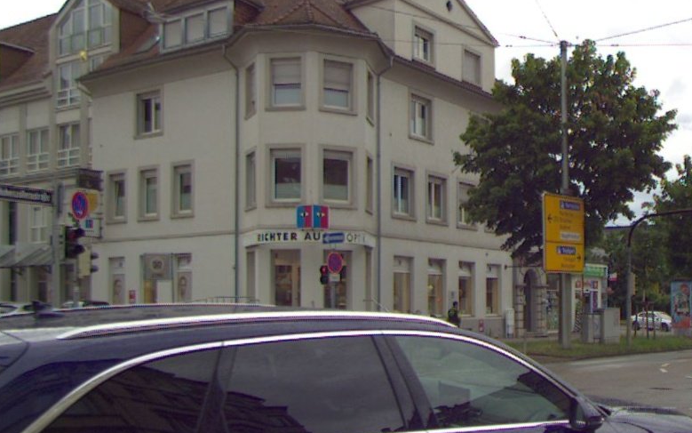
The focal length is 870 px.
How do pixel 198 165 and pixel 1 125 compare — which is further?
pixel 1 125

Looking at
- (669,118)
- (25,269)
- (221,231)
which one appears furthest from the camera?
(25,269)

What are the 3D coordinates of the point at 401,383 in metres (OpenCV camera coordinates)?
(0.22, 0.63, 3.38)

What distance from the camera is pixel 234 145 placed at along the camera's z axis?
115 feet

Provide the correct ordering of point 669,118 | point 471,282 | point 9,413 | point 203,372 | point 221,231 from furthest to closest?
point 471,282 → point 221,231 → point 669,118 → point 203,372 → point 9,413

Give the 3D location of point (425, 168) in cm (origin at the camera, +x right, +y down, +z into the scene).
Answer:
(354, -202, 3847)

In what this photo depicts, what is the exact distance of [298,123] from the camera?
3277 centimetres

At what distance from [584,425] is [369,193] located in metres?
31.9

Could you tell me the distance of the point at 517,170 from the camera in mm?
30811

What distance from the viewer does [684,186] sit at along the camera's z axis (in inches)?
1919

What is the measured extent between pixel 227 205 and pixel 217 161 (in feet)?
5.83

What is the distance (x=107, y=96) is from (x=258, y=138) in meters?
10.4

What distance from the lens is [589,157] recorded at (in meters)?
29.8

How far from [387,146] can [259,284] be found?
8.08m

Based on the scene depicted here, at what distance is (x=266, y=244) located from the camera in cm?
3275

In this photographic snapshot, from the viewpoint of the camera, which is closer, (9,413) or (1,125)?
(9,413)

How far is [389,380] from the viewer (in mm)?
3357

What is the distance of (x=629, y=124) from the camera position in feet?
94.5

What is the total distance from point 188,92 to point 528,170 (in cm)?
1471

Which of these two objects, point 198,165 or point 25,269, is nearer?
point 198,165

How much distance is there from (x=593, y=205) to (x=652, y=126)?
11.5 ft

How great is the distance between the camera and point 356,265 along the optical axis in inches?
1299

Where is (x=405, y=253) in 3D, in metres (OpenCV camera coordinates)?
(2.61, 1.55, 37.36)
